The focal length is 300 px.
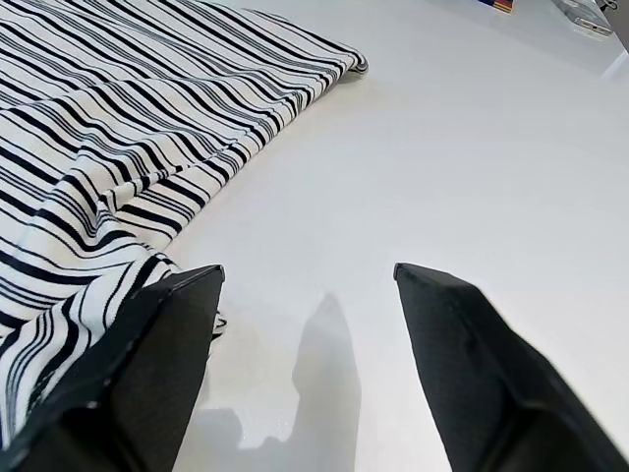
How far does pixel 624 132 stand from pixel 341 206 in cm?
36.2

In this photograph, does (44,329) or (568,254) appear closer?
(44,329)

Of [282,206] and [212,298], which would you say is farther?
[282,206]

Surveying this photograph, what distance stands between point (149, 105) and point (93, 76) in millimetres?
47

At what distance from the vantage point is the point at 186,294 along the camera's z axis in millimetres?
76

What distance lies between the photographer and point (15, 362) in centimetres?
9.7

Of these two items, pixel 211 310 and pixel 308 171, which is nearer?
pixel 211 310

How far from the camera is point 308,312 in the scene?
0.447 feet

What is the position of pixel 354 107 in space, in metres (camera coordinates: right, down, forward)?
(0.031, -0.113, 0.231)

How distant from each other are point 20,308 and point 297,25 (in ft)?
1.031

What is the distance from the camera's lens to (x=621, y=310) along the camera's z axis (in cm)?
17.2

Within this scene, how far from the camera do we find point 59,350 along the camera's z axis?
0.328 ft

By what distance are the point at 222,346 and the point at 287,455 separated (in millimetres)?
46

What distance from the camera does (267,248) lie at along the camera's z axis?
0.491 ft

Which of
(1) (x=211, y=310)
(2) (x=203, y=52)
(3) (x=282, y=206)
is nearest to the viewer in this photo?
(1) (x=211, y=310)

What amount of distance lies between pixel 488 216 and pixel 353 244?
0.099 metres

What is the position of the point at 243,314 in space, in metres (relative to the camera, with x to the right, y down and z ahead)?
(-0.031, 0.026, 0.129)

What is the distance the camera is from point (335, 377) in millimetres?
123

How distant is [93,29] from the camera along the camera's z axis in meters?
0.220

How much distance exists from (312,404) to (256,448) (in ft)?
0.081

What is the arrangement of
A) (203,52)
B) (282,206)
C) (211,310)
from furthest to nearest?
(203,52)
(282,206)
(211,310)

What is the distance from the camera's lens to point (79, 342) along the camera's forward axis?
0.333ft

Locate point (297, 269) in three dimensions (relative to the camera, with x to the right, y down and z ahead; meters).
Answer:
(-0.008, 0.008, 0.147)
